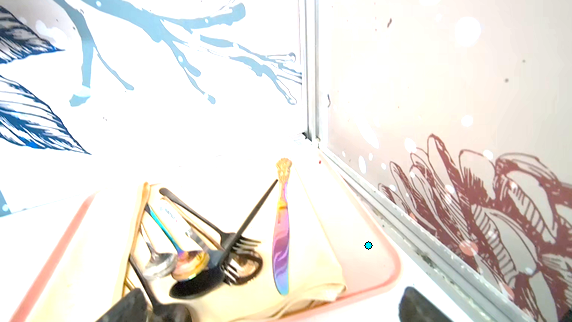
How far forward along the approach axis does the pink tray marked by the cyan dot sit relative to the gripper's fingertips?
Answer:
Approximately 15.1 centimetres.
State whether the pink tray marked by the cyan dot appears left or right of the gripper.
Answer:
Right.
